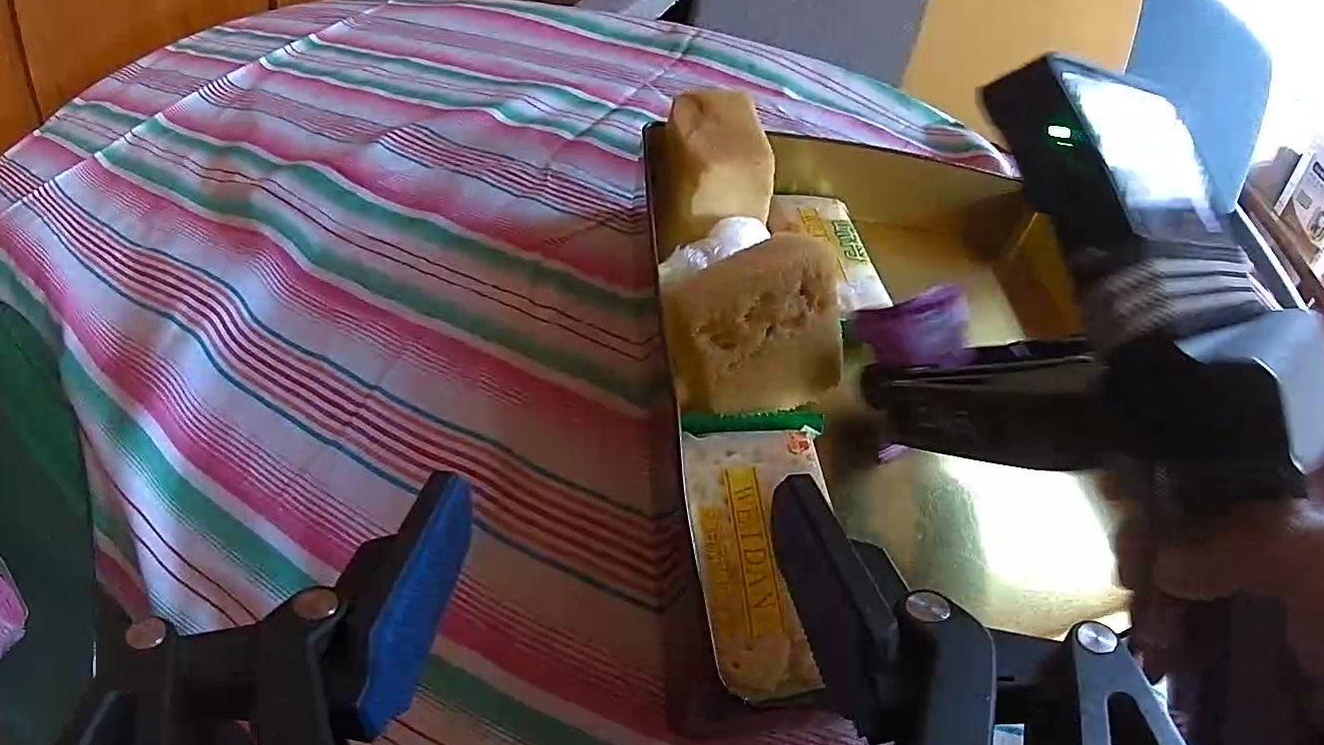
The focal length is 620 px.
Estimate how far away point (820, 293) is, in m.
0.226
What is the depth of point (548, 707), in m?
0.155
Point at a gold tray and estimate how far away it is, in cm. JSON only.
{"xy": [1013, 543], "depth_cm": 20.9}
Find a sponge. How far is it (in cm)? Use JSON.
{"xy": [753, 327], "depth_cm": 21.5}
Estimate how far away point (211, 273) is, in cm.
25.7
